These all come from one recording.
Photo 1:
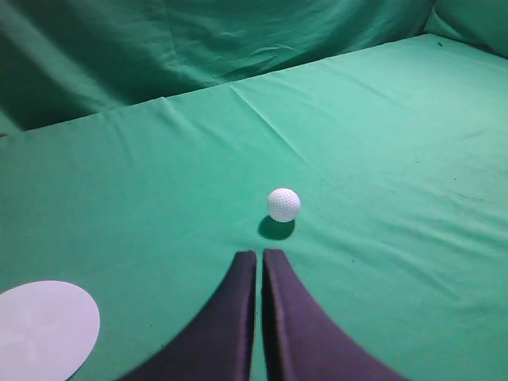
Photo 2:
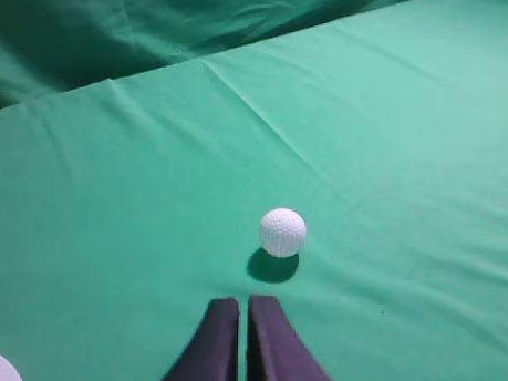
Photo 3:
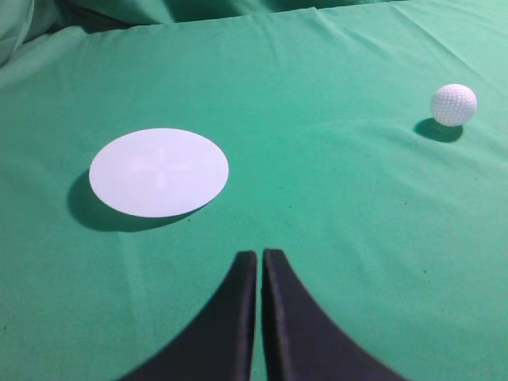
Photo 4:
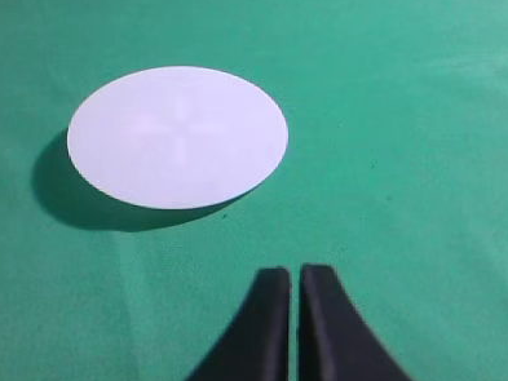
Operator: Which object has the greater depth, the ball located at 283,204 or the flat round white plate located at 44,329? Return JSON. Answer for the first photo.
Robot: {"value": "ball"}
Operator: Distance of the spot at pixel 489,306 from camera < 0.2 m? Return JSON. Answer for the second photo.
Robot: {"value": false}
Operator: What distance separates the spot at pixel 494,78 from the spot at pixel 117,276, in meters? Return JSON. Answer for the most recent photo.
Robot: {"value_m": 0.226}
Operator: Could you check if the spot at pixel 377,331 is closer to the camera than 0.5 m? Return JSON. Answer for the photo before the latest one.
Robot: {"value": true}
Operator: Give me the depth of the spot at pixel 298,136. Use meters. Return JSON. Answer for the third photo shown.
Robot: {"value_m": 0.360}
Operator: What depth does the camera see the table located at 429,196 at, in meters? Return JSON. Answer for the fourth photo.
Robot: {"value_m": 0.285}
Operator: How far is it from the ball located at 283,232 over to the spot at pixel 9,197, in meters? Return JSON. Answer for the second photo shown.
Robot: {"value_m": 0.252}
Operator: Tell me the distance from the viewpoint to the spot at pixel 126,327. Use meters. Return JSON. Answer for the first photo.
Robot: {"value_m": 0.343}
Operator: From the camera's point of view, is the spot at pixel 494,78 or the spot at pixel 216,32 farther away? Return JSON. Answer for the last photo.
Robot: {"value": "spot at pixel 216,32"}
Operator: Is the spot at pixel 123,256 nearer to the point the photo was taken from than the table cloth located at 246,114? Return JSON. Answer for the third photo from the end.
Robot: {"value": true}
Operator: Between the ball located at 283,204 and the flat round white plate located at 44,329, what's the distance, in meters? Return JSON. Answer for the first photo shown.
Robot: {"value_m": 0.245}
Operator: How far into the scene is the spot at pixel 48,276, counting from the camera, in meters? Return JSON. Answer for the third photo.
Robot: {"value_m": 0.249}
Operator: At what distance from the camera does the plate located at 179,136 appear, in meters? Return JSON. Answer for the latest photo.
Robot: {"value_m": 0.323}
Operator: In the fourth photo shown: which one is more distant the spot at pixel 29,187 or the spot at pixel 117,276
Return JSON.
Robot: {"value": "spot at pixel 29,187"}
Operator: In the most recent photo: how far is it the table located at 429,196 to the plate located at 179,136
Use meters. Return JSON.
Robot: {"value_m": 0.128}
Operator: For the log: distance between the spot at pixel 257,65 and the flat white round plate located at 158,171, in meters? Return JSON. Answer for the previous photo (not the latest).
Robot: {"value_m": 0.217}
